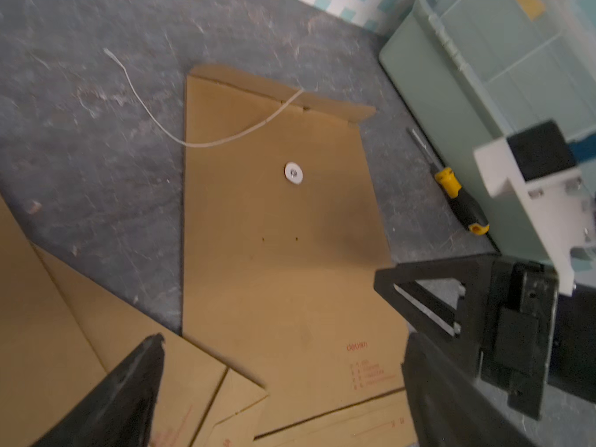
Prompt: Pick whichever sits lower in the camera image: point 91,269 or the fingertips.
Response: The fingertips are lower in the camera image.

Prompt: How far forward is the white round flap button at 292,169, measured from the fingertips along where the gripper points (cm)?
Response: Along where the gripper points, the separation between its tips and the white round flap button at 292,169 is 24.5 centimetres.

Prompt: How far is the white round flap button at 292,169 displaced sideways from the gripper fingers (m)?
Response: To line the gripper up with the white round flap button at 292,169, it needs to move 0.011 metres to the right.

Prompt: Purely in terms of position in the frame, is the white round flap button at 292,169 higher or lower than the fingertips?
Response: The white round flap button at 292,169 is higher in the frame.

